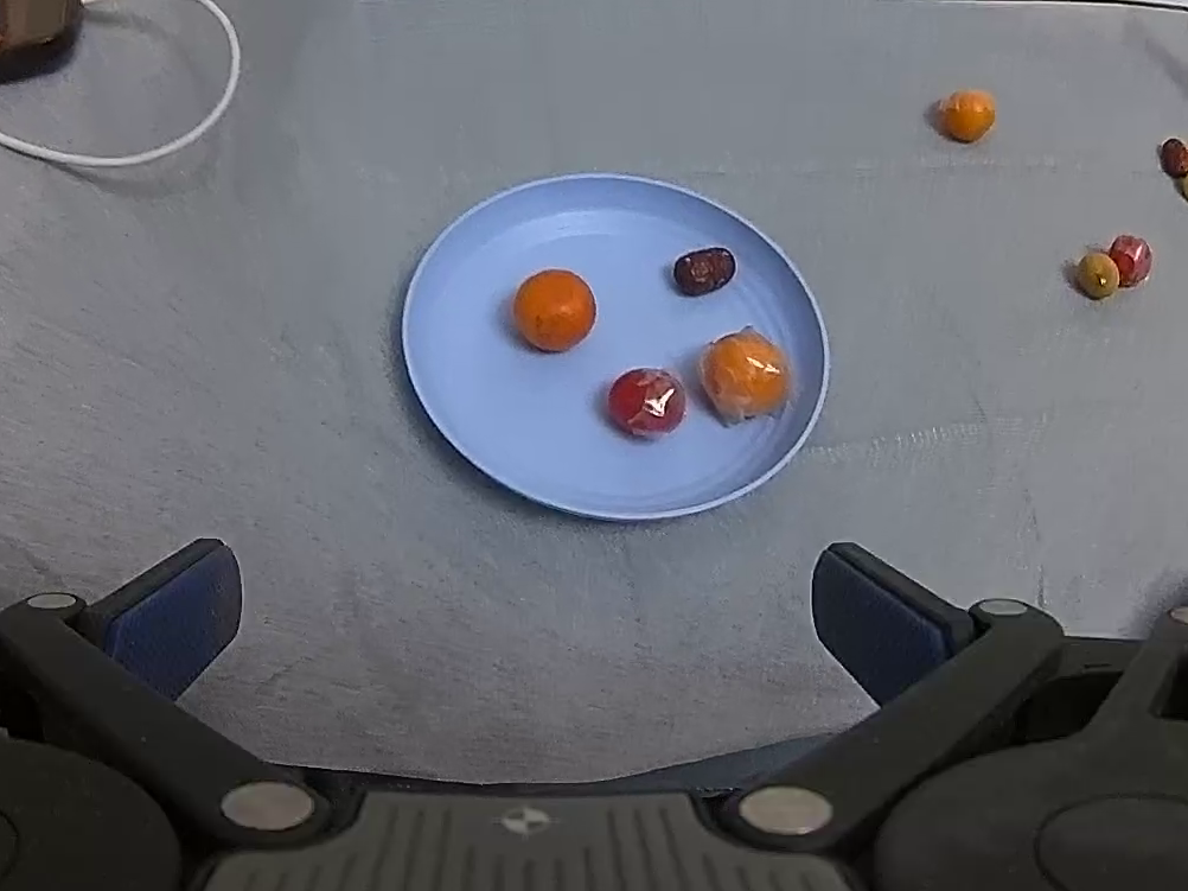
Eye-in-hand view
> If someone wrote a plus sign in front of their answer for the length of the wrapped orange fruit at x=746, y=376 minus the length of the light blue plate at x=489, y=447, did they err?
yes
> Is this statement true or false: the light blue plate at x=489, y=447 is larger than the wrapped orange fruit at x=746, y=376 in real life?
true
